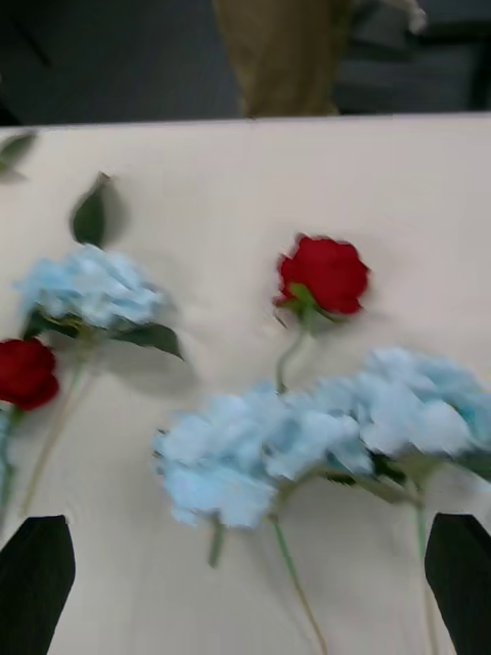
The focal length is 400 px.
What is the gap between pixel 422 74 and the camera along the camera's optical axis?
4.172ft

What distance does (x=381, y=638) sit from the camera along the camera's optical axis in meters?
0.310

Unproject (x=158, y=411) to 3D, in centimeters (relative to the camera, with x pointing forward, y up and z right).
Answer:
(41.3, -8.5, -8.4)

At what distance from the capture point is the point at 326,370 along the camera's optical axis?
381mm

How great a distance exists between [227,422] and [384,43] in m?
1.558

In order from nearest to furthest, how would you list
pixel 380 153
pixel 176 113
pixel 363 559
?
pixel 363 559 → pixel 380 153 → pixel 176 113

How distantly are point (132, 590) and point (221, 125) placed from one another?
0.521 m

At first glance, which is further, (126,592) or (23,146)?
(23,146)

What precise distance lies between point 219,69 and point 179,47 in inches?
9.69

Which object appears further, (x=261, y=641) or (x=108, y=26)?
(x=108, y=26)

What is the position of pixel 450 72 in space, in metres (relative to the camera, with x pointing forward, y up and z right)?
(1.244, 0.804, 0.658)

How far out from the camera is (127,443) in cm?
41.1

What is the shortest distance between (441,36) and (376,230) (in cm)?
132.6

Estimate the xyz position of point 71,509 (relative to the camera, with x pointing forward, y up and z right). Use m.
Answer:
(0.405, -0.183, -0.172)

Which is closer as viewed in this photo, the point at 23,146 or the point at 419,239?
the point at 419,239

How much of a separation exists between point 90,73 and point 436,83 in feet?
4.615

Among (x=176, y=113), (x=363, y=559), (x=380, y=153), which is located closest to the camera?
(x=363, y=559)

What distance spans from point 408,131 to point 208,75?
4.557 feet

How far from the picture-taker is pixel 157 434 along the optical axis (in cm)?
40.6

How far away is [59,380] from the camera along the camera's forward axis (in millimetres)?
454

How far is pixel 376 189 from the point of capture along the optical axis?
42.3 centimetres

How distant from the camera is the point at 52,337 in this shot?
0.474m

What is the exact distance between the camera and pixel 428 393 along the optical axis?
271 mm
